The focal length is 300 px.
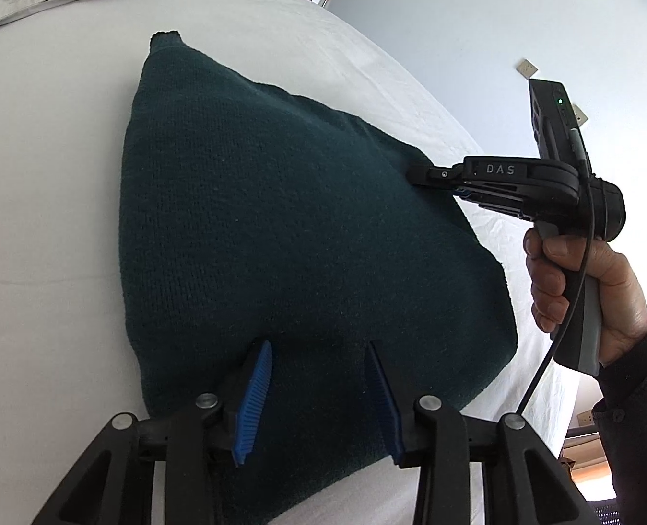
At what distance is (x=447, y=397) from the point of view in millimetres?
153

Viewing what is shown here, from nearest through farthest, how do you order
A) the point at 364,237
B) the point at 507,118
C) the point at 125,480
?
1. the point at 125,480
2. the point at 364,237
3. the point at 507,118

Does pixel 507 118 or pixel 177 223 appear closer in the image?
pixel 177 223

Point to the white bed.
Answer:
[28,225]

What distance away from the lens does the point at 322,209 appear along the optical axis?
146 millimetres

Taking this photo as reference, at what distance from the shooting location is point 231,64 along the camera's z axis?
10.13 inches

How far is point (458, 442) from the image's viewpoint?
57mm

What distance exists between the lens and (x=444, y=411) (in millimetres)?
70

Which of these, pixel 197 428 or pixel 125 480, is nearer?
pixel 125 480

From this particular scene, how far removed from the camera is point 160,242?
0.104 m

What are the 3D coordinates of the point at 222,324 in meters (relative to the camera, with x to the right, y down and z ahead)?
(-0.038, 0.023, 0.105)

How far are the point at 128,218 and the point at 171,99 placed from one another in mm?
71

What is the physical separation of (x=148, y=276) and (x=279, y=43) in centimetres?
43.6

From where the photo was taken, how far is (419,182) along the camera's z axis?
0.740 feet

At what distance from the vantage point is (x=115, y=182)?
131 millimetres

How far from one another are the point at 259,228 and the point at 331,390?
0.078m

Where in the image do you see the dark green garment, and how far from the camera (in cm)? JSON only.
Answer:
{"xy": [268, 225], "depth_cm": 12.7}

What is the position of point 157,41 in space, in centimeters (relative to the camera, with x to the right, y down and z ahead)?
(-12.1, -16.5, 14.4)

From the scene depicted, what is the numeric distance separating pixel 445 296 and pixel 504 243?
25.4 cm
